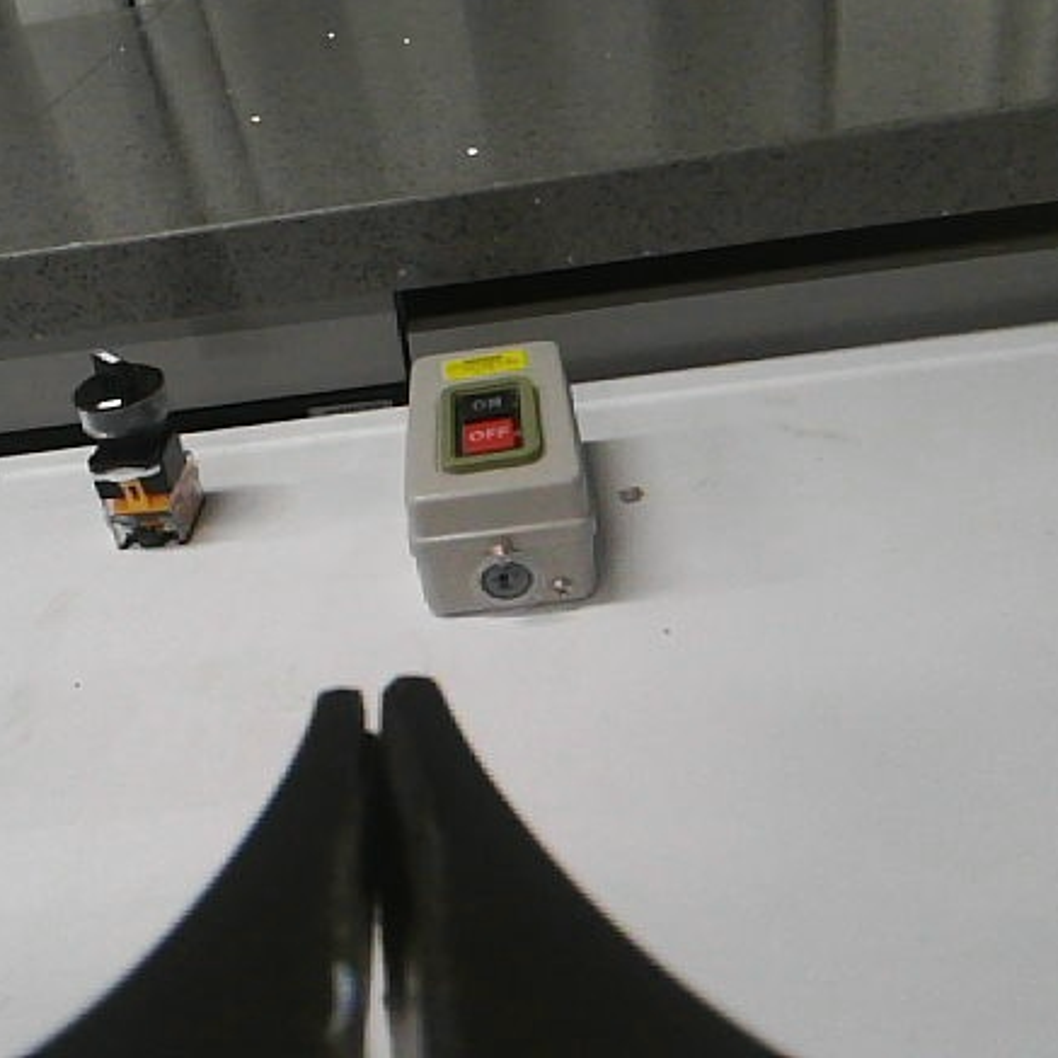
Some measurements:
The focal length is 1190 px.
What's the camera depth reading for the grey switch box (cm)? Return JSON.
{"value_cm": 36.8}
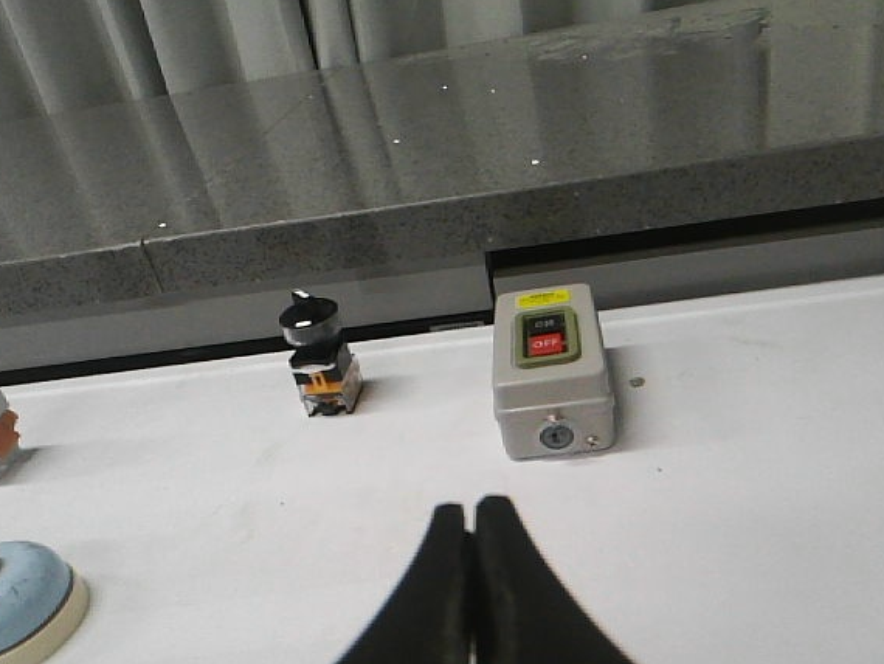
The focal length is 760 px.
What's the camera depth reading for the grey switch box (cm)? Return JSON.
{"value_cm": 37.2}
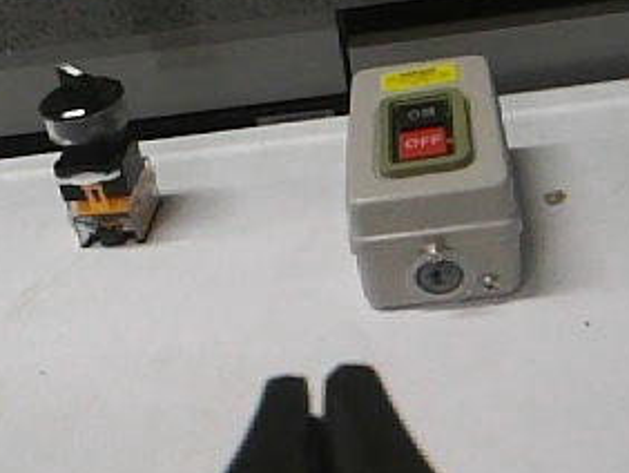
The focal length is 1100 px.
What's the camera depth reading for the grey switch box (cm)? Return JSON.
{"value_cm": 36.8}
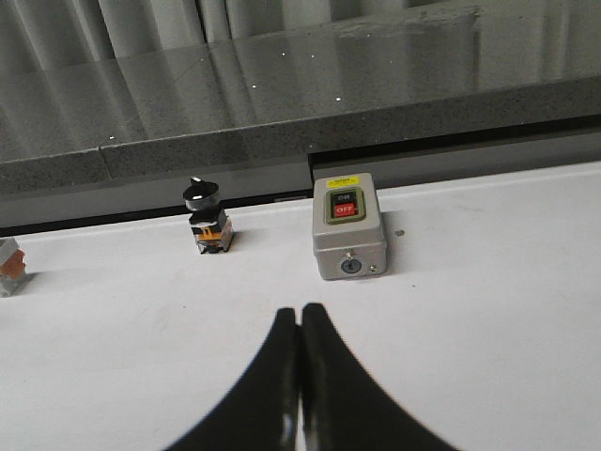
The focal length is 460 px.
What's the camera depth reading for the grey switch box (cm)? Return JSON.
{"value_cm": 36.9}
